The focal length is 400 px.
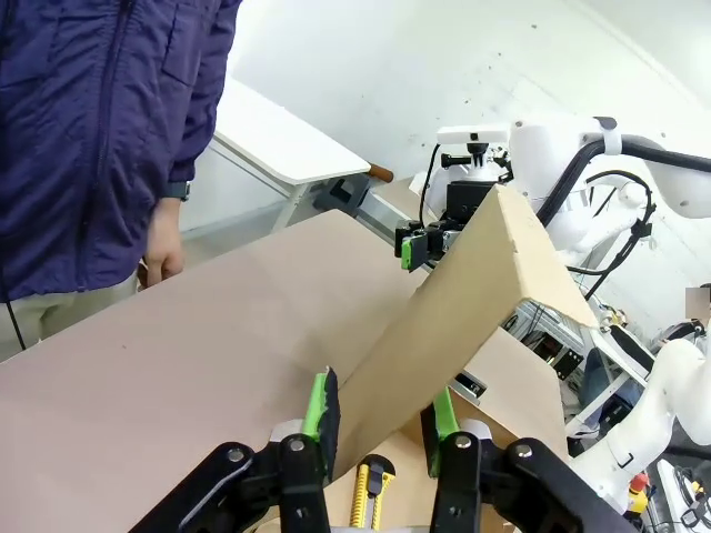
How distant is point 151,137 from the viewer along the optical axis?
1.125ft

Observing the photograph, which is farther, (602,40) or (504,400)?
(602,40)

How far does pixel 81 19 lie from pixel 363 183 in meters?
2.759

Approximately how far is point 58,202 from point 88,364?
0.144m

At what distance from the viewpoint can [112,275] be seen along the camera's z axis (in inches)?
15.36

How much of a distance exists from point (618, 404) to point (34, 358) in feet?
9.419

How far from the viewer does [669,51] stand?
77.71 inches

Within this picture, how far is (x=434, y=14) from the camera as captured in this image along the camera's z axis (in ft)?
8.463

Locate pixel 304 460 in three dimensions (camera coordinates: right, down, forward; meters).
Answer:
(-0.013, 0.048, 0.096)

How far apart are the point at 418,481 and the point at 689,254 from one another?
3.455 meters

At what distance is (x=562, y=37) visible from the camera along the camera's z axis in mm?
2395

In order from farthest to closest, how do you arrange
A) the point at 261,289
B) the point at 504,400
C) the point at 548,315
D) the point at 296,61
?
the point at 296,61 > the point at 548,315 > the point at 504,400 > the point at 261,289

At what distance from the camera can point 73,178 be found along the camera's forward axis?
0.920 feet

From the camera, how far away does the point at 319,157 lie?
43.31 inches

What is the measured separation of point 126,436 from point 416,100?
120.11 inches

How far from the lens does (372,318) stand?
0.577m

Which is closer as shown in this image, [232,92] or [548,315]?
[232,92]

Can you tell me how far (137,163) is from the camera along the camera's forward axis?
344 mm

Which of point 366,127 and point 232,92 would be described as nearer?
point 232,92

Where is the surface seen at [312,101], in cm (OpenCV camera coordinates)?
(-26.5, -106.1, 233.6)

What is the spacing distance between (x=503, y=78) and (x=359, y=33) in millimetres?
1188

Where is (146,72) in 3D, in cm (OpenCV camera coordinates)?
(-18.5, -17.7, 29.1)

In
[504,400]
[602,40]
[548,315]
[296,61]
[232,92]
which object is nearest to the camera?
[504,400]
